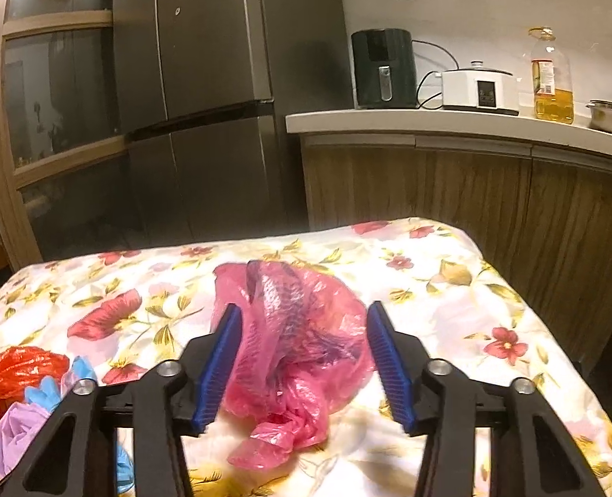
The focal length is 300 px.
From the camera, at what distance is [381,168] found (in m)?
0.728

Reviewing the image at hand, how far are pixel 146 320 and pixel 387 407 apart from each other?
0.700 ft

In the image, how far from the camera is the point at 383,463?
0.404 ft

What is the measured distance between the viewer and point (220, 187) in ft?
2.741

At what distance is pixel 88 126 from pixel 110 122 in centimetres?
10.8

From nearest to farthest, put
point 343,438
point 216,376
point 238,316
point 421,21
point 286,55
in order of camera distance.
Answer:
point 216,376, point 238,316, point 343,438, point 286,55, point 421,21

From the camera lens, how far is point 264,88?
2.230 feet

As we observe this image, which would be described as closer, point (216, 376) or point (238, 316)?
point (216, 376)

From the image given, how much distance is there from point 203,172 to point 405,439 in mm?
858

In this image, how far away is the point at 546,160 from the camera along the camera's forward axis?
0.510 m

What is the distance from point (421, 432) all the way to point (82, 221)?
1.318 m

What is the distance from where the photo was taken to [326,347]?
0.159 meters

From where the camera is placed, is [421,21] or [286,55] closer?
[286,55]

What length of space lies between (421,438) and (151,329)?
22.4 cm

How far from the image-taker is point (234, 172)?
78.6 cm

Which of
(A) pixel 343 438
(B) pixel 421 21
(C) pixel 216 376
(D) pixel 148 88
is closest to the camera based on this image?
(C) pixel 216 376

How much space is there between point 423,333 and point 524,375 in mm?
94

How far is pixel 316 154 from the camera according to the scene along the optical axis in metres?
0.799

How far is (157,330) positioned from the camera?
0.759 ft

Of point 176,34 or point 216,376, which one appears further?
point 176,34

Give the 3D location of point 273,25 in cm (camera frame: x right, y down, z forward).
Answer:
(-8.6, -60.2, 64.8)

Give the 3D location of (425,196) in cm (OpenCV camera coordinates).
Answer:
(29.8, -12.9, 70.2)

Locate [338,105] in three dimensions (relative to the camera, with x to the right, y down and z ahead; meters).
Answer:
(0.125, -0.538, 1.043)
